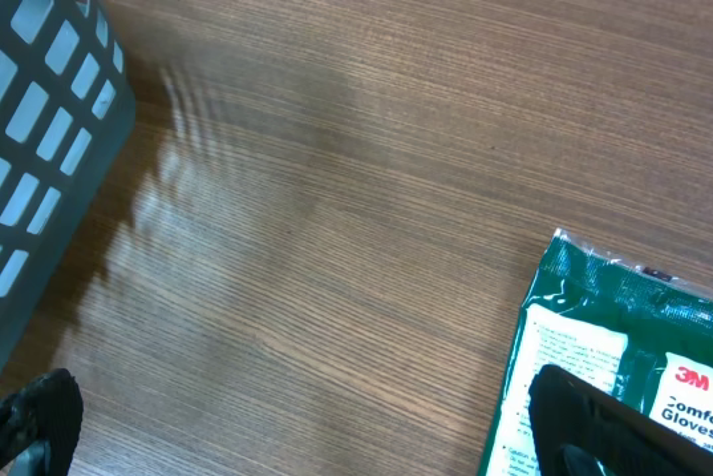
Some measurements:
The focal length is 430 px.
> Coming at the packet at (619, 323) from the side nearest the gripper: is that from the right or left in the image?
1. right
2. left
2
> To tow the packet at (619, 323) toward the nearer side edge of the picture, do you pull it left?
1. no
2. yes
1
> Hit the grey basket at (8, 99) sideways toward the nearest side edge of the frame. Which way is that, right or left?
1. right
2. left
2
